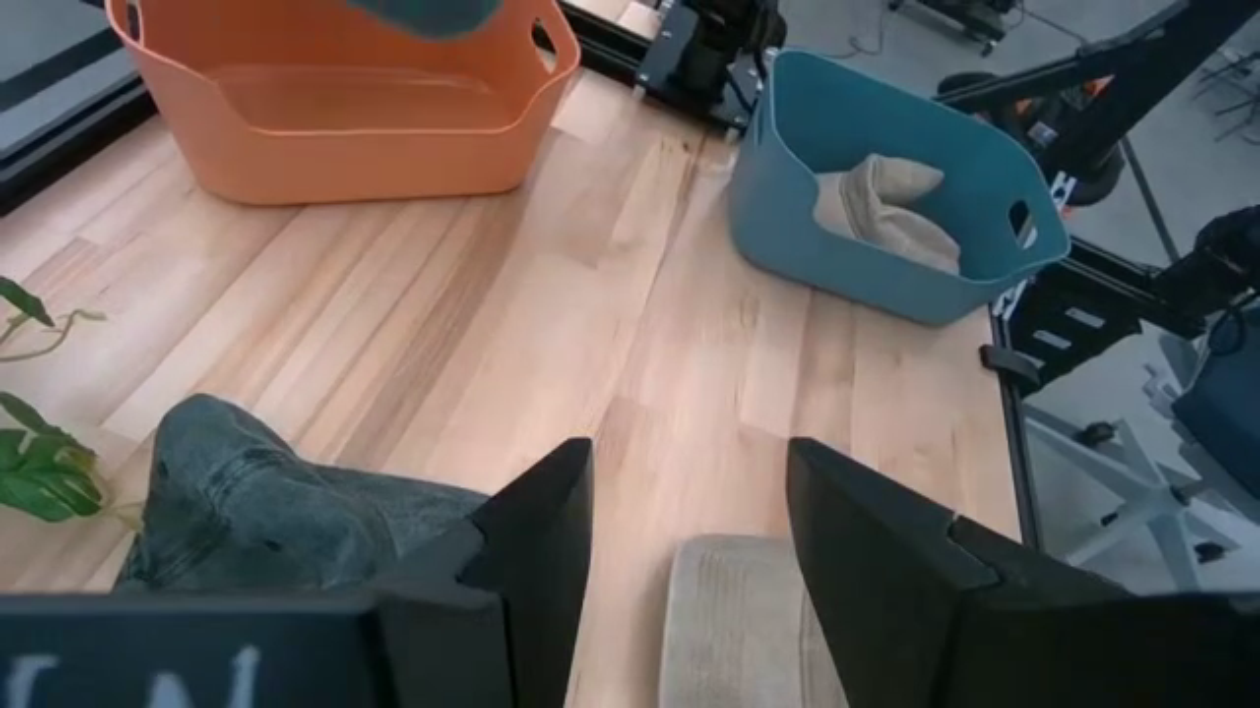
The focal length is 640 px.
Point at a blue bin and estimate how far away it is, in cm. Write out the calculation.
Position in the image: (833, 117)
Edges: (743, 144), (1052, 260)
Span in the image = sqrt((1052 - 743)^2 + (260 - 144)^2) = 330 px
Real span: about 28.0 cm
Distance from the camera = focal length * real span / span in the image = 640 * 28.0 / 330 = 54.3 cm
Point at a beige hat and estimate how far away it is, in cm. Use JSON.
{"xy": [745, 657], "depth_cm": 32.9}
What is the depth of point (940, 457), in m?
0.51
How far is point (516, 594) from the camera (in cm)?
6.2
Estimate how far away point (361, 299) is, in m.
0.43
